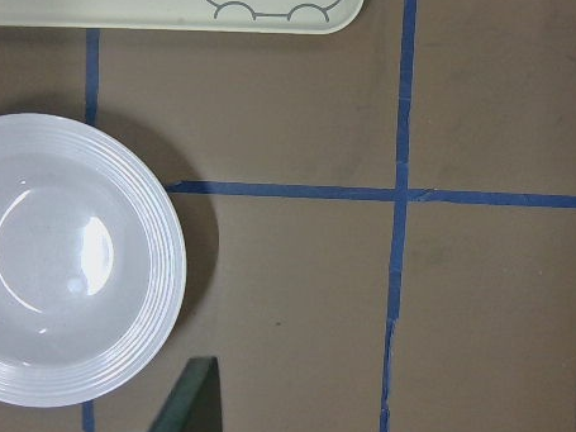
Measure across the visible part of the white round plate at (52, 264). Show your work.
Physical span ≈ 22.3 cm
Edge pixels: (65, 118), (65, 404)
Apparent span = 404 − 118 = 286 px
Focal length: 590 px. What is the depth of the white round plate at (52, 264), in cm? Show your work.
Depth = focal length × physical span ÷ apparent span = 590 × 22.3 ÷ 286 = 46.0 cm
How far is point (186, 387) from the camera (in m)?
0.13
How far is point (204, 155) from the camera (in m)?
0.47
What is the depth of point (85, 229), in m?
0.46
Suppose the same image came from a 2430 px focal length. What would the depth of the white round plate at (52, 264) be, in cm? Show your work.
Depth = focal length × physical span ÷ apparent span = 2430 × 22.3 ÷ 286 = 189.5 cm
